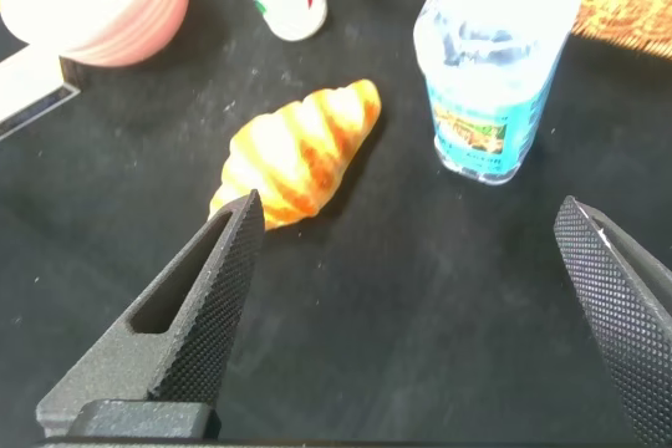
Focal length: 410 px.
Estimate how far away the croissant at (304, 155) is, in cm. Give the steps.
Real span: about 7.5 cm
Opposite edges: (247, 122), (342, 177)
Span in pixels = sqrt((342 - 247)^2 + (177 - 122)^2) = 110 px
Depth = focal length * real span / span in pixels = 410 * 7.5 / 110 = 28.0 cm
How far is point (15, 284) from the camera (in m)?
0.338
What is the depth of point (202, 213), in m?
0.314
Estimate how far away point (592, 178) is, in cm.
25.4
